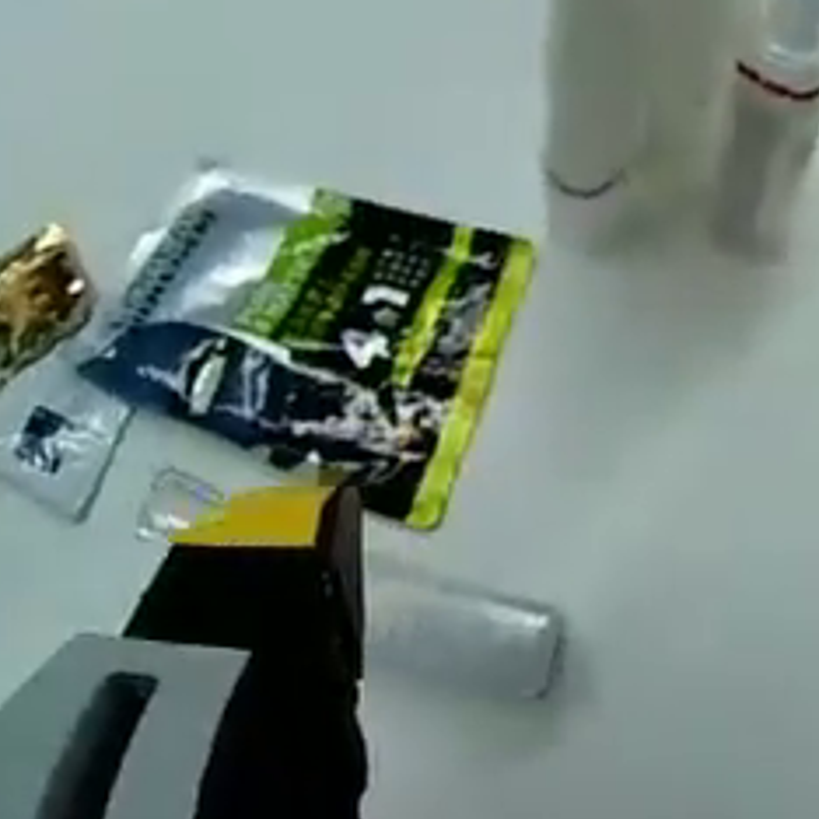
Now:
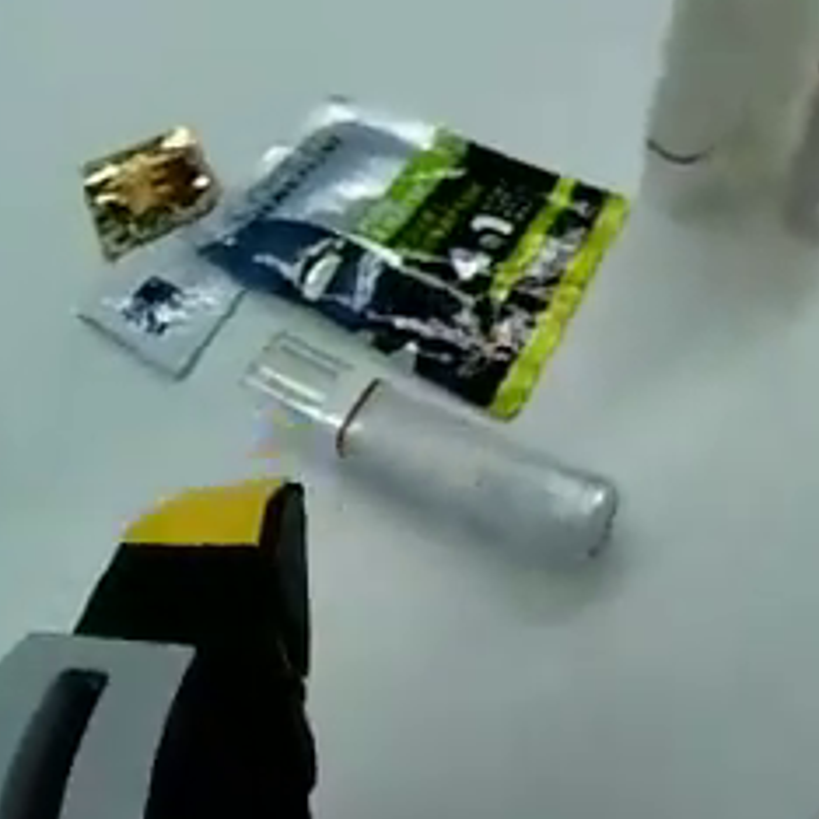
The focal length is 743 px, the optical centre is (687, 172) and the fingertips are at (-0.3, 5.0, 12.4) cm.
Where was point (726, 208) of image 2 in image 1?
[646, 235]
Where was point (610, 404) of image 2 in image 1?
[545, 492]
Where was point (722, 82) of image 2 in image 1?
[621, 95]
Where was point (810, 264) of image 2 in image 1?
[752, 286]
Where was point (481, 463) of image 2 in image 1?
[406, 599]
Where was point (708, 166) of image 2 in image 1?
[618, 194]
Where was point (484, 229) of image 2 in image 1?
[378, 302]
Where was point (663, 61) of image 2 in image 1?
[546, 80]
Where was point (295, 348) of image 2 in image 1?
[184, 482]
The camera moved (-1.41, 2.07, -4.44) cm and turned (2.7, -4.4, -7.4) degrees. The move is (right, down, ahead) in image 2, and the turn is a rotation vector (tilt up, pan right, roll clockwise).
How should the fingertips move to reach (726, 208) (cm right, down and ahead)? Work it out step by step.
Same point in image 1: (646, 235)
Lens distortion: small
Without the rotation = (646, 235) rotated by (-2.7, 4.4, 7.4) degrees = (693, 268)
Parallax in y = 268 − 208 = 60 px
Pixels from centre = 268 − 172 = 96 px
Depth = (focal length × move down − pixels from centre × move ahead) / parallax = (743 × 2.07 − 96 × (-4.44)) / 60 = (1538.01 − (-426.24)) / 60 = 1964.25 / 60 = 32.7 cm
Right of the camera = (x − centre x) × depth / focal length = (726 − 687) × 32.7 / 743 = 1.7 cm
Down from the camera = (y − centre y) × depth / focal length = (208 − 172) × 32.7 / 743 = 1.6 cm
Offset = (right, down, depth) − fingertips = (1.7, 1.6, 32.7) − (-0.3, 5.0, 12.4) = (2.0, -3.4, 20.3) cm
Is that point where the fingertips would close? no
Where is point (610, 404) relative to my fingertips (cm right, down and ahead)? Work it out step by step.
Same point in image 1: (545, 492)
Lens distortion: too large to triangulate
Depth ≈ 24.9 cm
Right of the camera ≈ -2.7 cm
Down from the camera ≈ 8.1 cm
Offset = (right, down, depth) − fingertips = (-2.7, 8.1, 24.9) − (-0.3, 5.0, 12.4) = (-2.4, 3.1, 12.5) cm
Is that point where the fingertips would close? no
